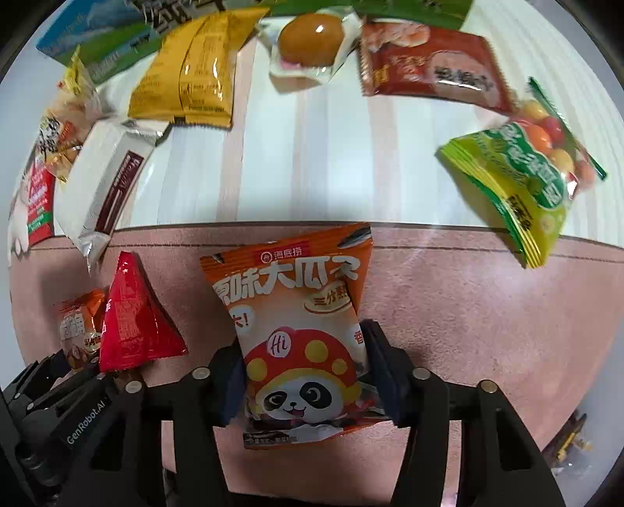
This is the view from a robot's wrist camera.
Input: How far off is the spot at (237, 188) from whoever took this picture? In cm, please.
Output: 11.3 cm from the camera.
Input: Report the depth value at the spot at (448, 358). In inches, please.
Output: Approximately 4.1 in.
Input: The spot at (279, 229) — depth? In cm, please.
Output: Approximately 11.3 cm.
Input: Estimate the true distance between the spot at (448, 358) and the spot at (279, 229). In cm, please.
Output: About 10.9 cm apart.
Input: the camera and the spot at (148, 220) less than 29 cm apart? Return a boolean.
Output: True
